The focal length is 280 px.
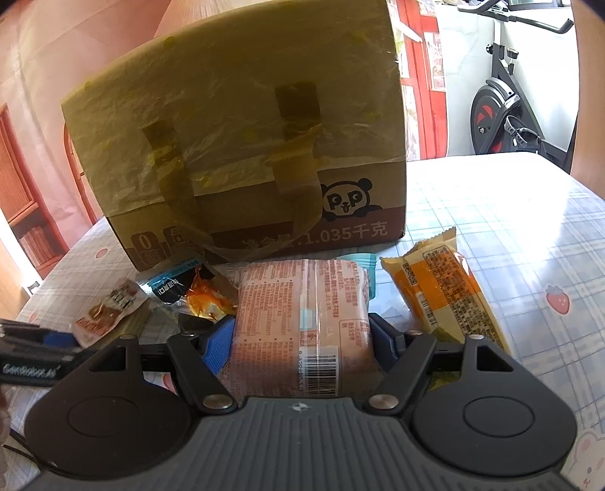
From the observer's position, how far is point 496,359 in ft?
0.22

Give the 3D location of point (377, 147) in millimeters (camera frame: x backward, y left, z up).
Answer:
(-199, -60, 78)

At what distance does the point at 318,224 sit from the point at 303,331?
14.0 cm

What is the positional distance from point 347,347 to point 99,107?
0.858 ft

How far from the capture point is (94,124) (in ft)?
0.61

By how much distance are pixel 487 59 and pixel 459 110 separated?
1.268ft

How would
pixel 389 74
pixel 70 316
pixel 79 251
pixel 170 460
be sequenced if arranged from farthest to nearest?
1. pixel 79 251
2. pixel 70 316
3. pixel 389 74
4. pixel 170 460

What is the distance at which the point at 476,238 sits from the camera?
23.0 centimetres

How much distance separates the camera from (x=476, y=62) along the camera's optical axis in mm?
1086

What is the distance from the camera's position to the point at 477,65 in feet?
3.60

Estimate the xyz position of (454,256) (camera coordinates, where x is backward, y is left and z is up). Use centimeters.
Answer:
(-15.2, -9.4, -0.4)

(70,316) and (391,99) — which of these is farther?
(70,316)

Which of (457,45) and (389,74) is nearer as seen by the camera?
(389,74)

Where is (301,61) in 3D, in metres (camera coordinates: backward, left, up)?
(-0.163, -0.002, 0.129)

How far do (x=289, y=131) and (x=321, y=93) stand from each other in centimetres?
3.7

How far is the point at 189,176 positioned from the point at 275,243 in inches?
3.77

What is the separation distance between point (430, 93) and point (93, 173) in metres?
0.67

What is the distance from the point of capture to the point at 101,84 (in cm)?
16.4

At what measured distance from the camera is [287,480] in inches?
1.37

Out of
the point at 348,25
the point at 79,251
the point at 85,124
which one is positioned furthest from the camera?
the point at 79,251

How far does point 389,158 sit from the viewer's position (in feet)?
0.67

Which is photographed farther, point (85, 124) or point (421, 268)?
point (85, 124)

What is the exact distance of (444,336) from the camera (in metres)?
0.13
